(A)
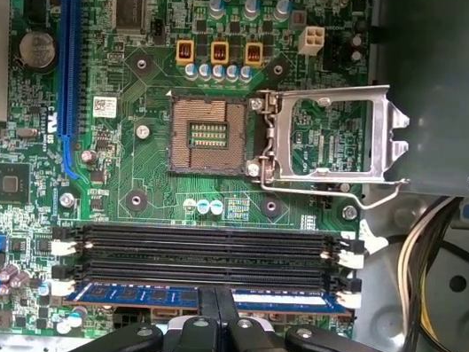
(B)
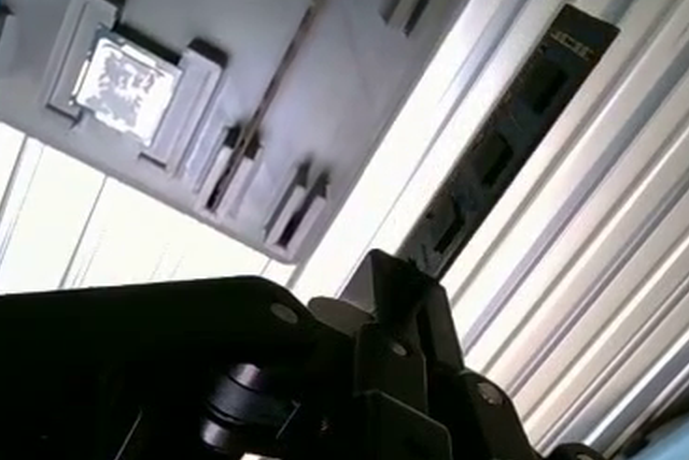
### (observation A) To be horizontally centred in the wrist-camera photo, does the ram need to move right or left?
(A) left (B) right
B

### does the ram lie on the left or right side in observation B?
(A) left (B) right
B

